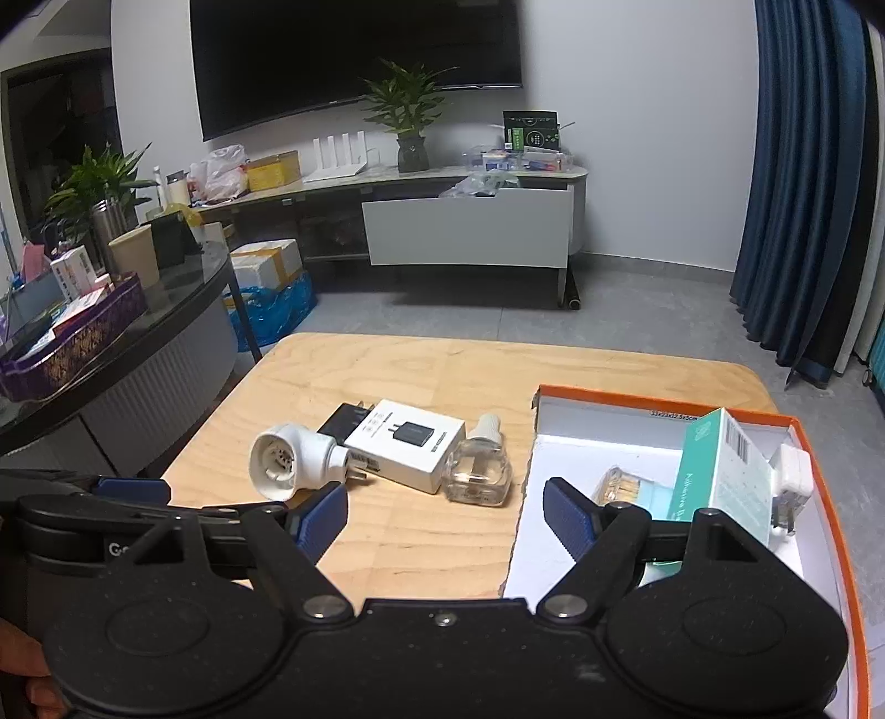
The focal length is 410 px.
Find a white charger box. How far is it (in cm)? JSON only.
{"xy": [404, 443], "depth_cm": 29.5}
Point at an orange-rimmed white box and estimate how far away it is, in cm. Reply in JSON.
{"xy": [585, 430], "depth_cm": 30.7}
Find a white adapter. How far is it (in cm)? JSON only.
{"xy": [290, 458], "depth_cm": 27.9}
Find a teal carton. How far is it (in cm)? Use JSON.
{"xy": [723, 473], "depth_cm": 17.4}
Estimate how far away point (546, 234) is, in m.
1.050
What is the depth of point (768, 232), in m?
0.974
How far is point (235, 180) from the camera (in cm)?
125.8
